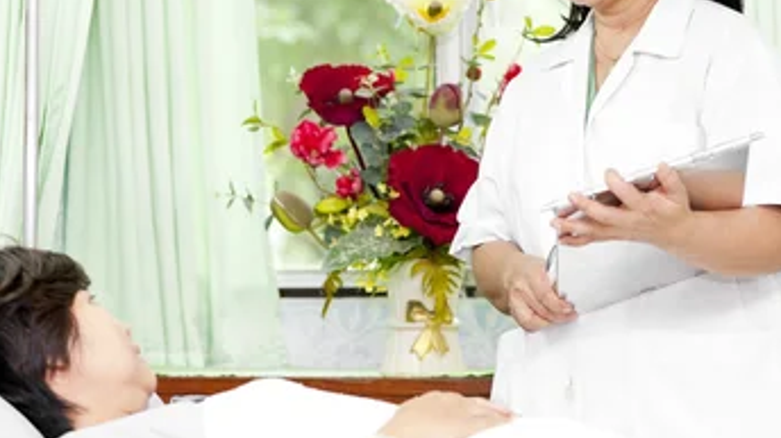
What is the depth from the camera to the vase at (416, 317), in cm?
271.7
